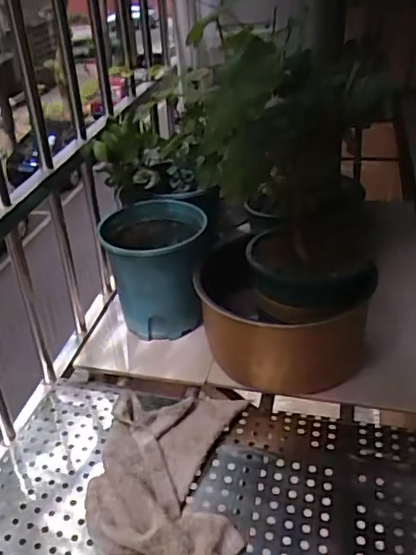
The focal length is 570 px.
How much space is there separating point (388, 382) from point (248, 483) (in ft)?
0.78

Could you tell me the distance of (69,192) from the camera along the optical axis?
0.86 metres

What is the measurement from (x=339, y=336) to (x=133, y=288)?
0.29 meters

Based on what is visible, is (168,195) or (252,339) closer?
(252,339)

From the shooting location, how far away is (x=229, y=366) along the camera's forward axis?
765 millimetres

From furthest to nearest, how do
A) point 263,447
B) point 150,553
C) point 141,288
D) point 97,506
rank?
point 141,288 > point 263,447 > point 97,506 > point 150,553

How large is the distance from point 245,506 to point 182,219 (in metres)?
0.44

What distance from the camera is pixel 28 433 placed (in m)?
0.72

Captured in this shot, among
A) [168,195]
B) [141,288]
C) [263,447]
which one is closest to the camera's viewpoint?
[263,447]

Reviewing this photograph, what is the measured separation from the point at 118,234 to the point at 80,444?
33.4cm

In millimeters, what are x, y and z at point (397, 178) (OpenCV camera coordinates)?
(478, -252, 1485)

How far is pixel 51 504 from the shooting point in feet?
2.07

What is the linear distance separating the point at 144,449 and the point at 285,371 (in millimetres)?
198

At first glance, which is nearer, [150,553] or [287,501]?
[150,553]

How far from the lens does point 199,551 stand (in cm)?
56.1

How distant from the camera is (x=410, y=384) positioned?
29.98 inches

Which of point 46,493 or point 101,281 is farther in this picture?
point 101,281

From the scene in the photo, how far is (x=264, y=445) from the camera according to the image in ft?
2.29

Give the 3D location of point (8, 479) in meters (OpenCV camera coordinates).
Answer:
(-0.236, 0.239, 0.656)

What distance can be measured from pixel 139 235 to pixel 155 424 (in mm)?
325

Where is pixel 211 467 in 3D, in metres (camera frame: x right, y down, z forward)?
(0.003, 0.221, 0.671)

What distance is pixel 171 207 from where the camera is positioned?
0.88m

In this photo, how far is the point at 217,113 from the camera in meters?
0.55
